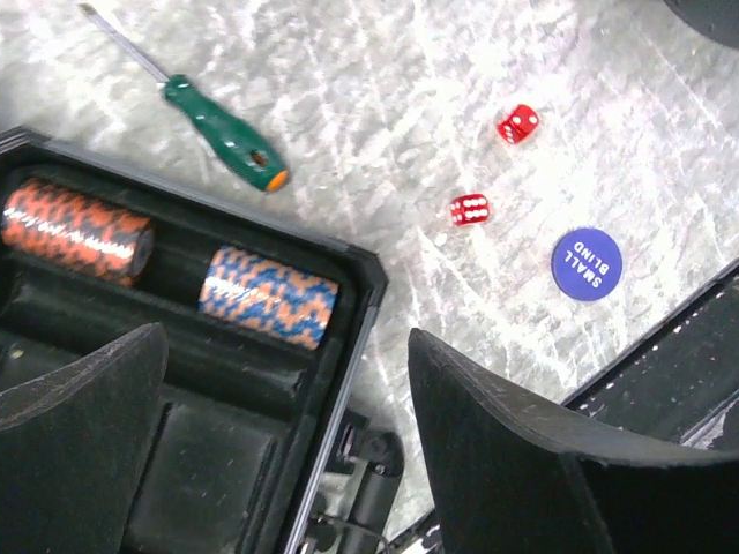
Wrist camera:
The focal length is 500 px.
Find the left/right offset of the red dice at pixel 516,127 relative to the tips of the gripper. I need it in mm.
right 135 millimetres
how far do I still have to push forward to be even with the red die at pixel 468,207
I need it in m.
0.15 metres
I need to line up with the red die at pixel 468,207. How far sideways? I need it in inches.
right 4 inches
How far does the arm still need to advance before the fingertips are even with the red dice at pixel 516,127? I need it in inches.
7 inches
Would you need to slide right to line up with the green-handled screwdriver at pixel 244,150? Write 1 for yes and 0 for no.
0
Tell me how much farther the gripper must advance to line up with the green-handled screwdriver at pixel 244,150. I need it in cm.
15 centimetres
